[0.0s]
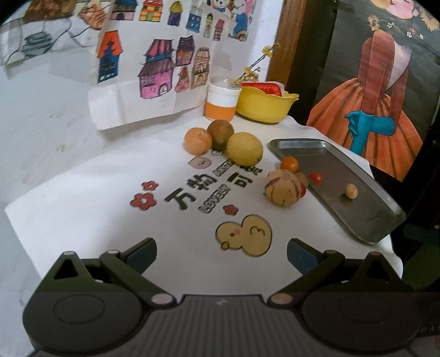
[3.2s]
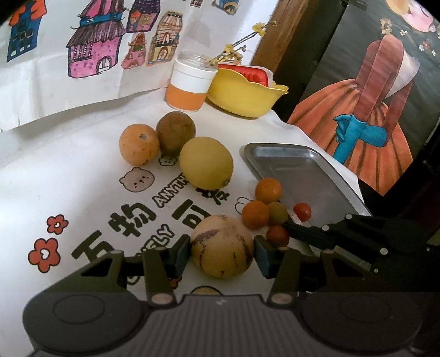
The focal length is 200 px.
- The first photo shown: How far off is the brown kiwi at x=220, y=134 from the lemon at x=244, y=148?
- 59 mm
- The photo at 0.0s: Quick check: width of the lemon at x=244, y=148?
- 60 mm
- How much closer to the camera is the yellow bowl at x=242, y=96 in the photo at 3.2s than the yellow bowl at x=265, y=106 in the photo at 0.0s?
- 113 mm
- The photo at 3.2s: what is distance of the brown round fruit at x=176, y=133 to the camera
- 224 mm
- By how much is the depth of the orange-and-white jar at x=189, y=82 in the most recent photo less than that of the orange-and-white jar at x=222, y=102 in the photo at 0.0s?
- 135 mm
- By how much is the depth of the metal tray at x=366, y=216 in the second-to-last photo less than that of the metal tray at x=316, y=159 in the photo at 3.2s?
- 107 mm
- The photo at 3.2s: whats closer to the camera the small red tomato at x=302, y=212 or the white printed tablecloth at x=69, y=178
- the white printed tablecloth
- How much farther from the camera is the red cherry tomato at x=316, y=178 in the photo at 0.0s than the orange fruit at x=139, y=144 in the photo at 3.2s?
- 132 mm
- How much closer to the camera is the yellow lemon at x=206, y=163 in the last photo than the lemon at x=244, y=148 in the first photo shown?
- 110 mm
